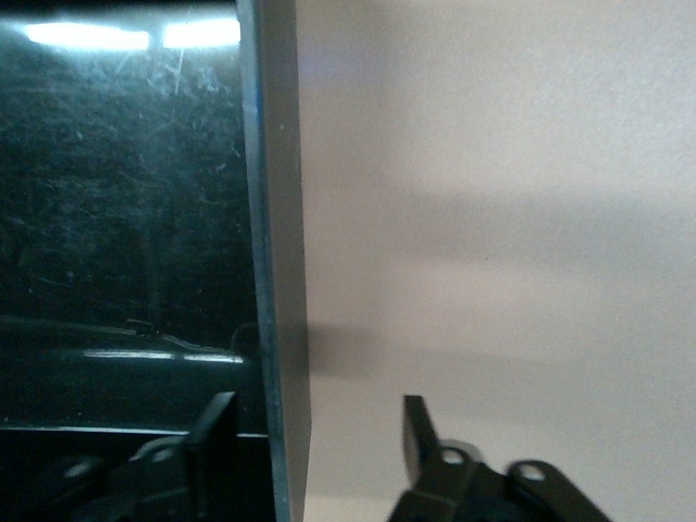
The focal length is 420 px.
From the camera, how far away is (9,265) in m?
0.20

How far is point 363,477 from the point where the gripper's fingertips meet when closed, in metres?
0.10

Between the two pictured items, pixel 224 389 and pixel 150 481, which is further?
pixel 224 389

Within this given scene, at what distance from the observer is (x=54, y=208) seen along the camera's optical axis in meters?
0.20

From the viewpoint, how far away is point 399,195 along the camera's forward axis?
187 mm

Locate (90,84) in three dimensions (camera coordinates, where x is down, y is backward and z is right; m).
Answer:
(-0.076, -0.178, -0.111)

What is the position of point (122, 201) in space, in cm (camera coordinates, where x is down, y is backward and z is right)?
(-2.8, -19.3, -10.6)

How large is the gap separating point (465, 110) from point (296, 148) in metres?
0.07

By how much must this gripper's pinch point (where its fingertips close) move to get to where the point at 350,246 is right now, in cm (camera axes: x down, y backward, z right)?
(-6.7, -3.1, 1.1)

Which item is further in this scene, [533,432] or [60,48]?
[533,432]

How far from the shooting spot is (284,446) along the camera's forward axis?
0.11 metres

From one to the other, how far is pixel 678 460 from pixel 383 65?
0.829 feet

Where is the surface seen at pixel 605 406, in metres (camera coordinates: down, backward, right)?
(0.074, -0.216, 0.132)

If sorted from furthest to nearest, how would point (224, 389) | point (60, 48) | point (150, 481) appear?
point (224, 389) > point (60, 48) > point (150, 481)

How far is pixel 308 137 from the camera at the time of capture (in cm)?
18.0

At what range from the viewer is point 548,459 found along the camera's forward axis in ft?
0.75

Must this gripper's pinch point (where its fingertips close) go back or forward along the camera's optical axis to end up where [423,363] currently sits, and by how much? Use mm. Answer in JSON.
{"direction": "forward", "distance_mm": 48}

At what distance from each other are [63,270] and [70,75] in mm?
90

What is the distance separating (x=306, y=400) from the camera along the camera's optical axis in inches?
7.28

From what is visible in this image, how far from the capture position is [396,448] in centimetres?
22.9

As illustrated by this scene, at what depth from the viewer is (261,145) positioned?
0.09 m

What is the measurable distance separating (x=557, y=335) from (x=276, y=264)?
0.16 metres

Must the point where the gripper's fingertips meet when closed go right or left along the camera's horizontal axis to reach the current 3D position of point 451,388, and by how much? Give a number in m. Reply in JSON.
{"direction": "right", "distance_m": 0.063}

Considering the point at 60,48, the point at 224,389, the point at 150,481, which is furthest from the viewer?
the point at 224,389

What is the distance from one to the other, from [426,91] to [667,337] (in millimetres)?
165

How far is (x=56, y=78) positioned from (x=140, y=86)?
0.04m

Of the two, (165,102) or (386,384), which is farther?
(386,384)
